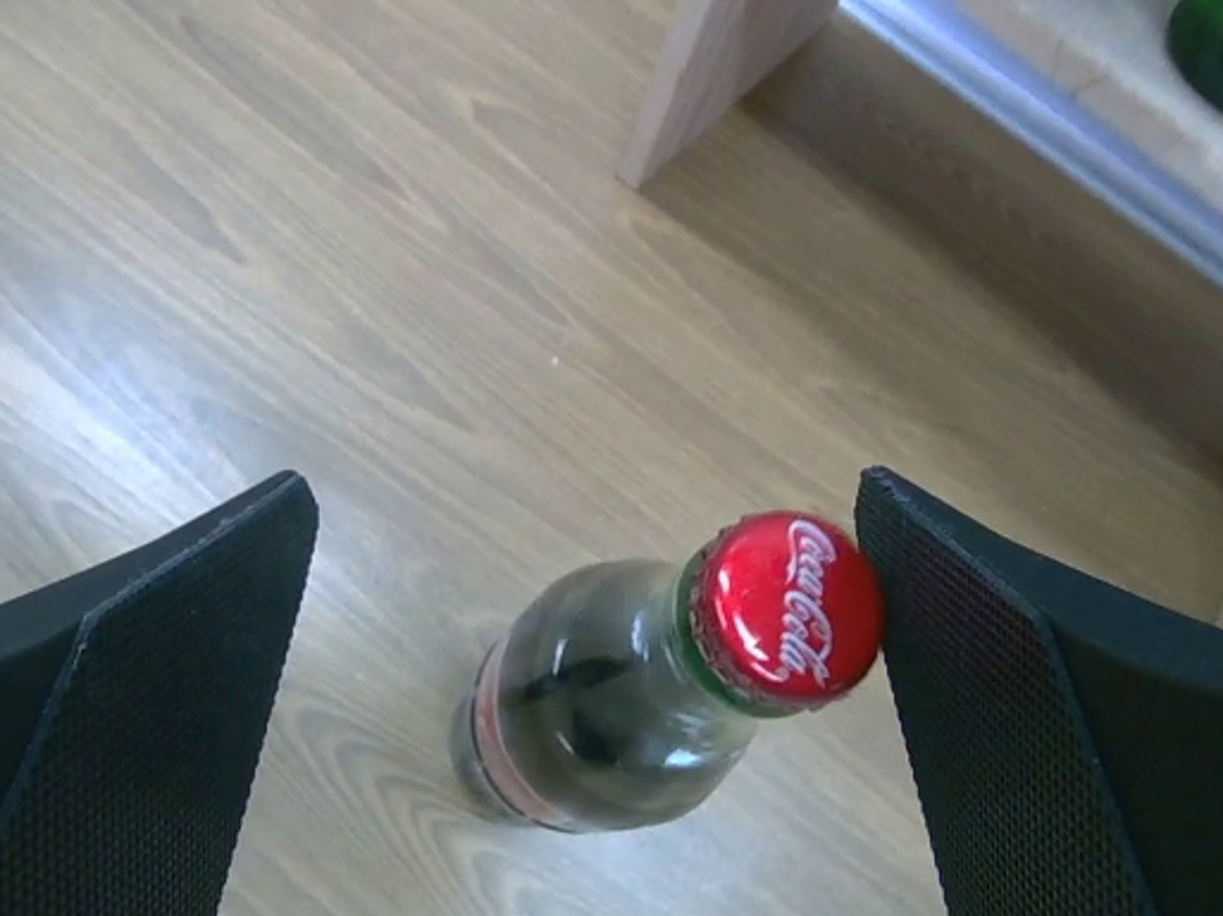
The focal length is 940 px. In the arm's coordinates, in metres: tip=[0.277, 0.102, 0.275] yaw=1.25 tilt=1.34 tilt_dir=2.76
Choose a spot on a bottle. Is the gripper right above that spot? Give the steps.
Bottle: pixel (628, 685)
Spot straight below the gripper: (462, 702)
Gap right in the image ~ 0.018 m
Gap up in the image ~ -0.023 m
Image right, in the arm's axes = (cos(yaw), sin(yaw)) = (cos(1.25), sin(1.25)) = (0.315, 0.949)
Image up, in the arm's axes = (-sin(yaw), cos(yaw)) = (-0.949, 0.315)
Move = gap right * image right + gap up * image up = 0.018 * (0.315, 0.949) + (-0.023) * (-0.949, 0.315) = (0.027, 0.010) m
Target = tip + move = (0.277, 0.102) + (0.027, 0.010) = (0.304, 0.112) m
Length of the move = sqrt(0.027**2 + 0.010**2) = 0.029 m
Lined up (within 0.02 m)? 0.029 >= 0.02, so no
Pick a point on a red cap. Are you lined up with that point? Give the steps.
Red cap: pixel (787, 614)
Spot straight below the gripper: (462, 702)
Gap right in the image ~ 0.024 m
Gap up in the image ~ -0.024 m, ignoring height (the point only appears above the landing spot because of the viewpoint)
Image right, in the arm's axes = (cos(yaw), sin(yaw)) = (cos(1.25), sin(1.25)) = (0.315, 0.949)
Image up, in the arm's axes = (-sin(yaw), cos(yaw)) = (-0.949, 0.315)
Move = gap right * image right + gap up * image up = 0.024 * (0.315, 0.949) + (-0.024) * (-0.949, 0.315) = (0.030, 0.015) m
Target = tip + move = (0.277, 0.102) + (0.030, 0.015) = (0.307, 0.117) m
Length of the move = sqrt(0.030**2 + 0.015**2) = 0.034 m
Lined up (within 0.02 m)? 0.034 >= 0.02, so no
